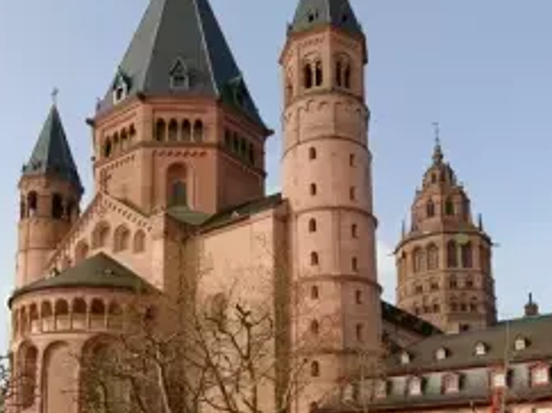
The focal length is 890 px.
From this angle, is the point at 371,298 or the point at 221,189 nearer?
the point at 371,298

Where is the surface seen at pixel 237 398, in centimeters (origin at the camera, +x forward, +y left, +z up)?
(5838, 257, -1271)

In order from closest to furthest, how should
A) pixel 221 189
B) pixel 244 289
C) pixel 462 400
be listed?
pixel 462 400 → pixel 244 289 → pixel 221 189

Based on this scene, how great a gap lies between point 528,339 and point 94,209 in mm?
36949

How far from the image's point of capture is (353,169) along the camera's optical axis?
62580 mm

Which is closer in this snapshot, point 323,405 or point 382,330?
point 323,405

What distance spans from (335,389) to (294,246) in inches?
404

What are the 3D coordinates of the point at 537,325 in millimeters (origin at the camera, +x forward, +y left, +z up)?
(56692, -16574, -7603)

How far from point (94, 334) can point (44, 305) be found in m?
4.75

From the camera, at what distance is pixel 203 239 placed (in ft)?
223

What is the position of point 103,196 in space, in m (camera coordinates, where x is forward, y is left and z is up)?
(72.93, 14.14, 0.80)

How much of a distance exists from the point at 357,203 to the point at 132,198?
69.5 feet

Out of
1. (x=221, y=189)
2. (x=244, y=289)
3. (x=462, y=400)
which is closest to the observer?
(x=462, y=400)

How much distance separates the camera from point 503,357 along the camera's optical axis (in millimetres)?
52321

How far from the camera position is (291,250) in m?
62.0

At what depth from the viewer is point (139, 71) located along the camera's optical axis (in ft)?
260

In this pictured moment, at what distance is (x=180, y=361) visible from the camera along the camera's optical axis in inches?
1772

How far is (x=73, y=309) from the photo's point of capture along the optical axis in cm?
6284

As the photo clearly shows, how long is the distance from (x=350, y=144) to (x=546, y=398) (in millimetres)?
22736

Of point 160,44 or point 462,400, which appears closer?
point 462,400

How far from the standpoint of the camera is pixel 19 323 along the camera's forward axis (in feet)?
216

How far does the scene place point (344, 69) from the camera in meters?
65.5

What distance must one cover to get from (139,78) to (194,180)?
11168 mm
